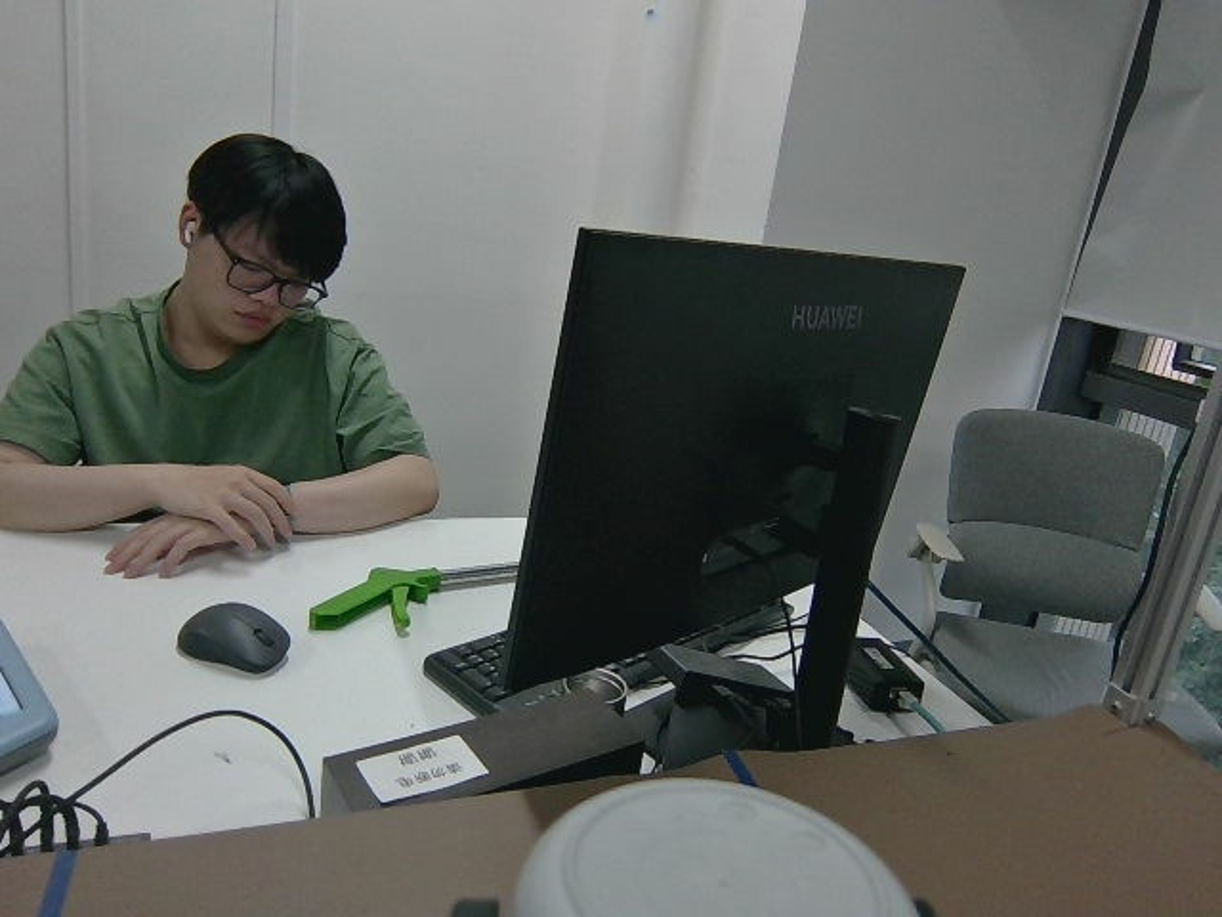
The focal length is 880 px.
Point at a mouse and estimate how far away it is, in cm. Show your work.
Position in the image: (235, 635)
Endpoints: (185, 622), (287, 648)
Apparent span = sqrt((287 - 185)^2 + (648 - 622)^2) = 105 px
Real span: about 9.8 cm
Depth = focal length * real span / apparent span = 880 * 9.8 / 105 = 82.1 cm
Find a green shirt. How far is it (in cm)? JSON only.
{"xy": [302, 405], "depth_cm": 122.2}
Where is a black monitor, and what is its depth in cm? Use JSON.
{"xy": [715, 362], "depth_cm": 61.9}
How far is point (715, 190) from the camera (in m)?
2.062
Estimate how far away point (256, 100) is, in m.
2.048
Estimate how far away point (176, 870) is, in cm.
46.2
